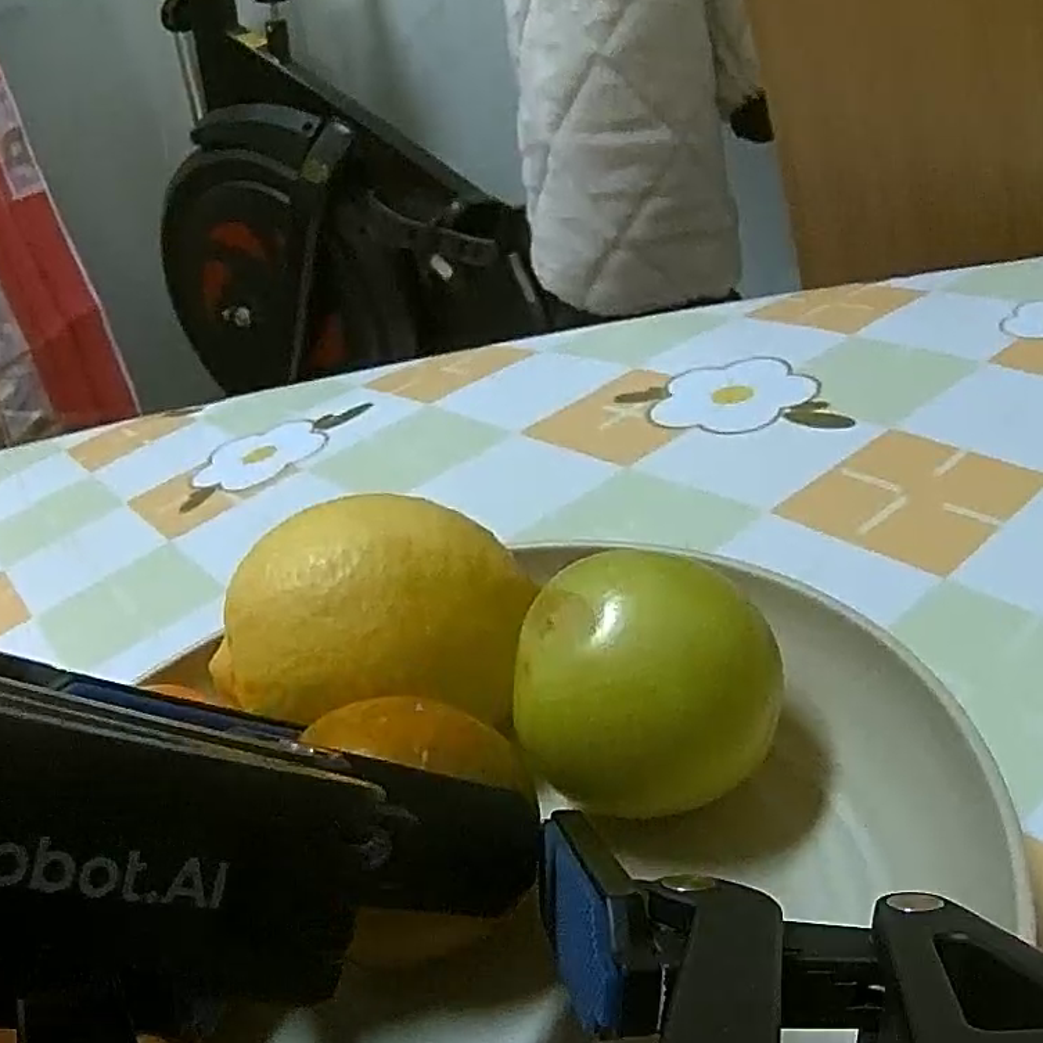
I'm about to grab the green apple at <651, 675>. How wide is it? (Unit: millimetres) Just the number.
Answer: 45
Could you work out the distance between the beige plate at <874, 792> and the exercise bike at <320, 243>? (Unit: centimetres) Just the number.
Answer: 115.7
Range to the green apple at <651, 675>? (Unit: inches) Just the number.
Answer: 6.2
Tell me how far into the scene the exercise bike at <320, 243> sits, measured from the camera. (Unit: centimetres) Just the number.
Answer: 120.0
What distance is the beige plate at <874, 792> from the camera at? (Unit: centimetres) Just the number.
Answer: 15.4
